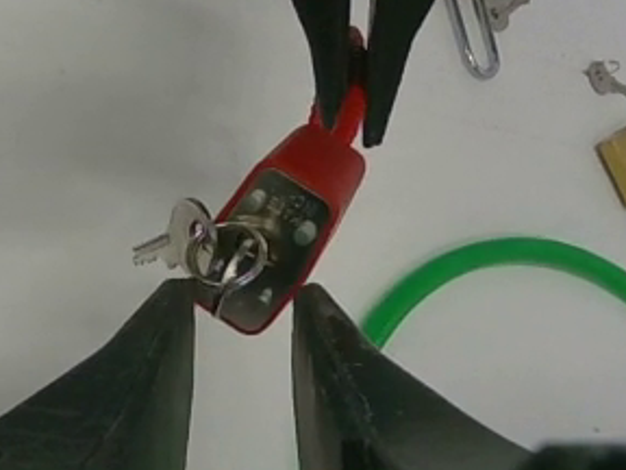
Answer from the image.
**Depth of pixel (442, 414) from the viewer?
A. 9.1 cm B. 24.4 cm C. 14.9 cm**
A

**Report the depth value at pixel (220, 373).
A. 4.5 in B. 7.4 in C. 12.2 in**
C

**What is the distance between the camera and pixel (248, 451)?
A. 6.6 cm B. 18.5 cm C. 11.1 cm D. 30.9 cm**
D

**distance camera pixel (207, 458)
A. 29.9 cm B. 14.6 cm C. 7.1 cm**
A

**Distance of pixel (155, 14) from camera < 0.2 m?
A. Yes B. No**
B

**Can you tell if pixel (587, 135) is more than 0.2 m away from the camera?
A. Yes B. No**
A

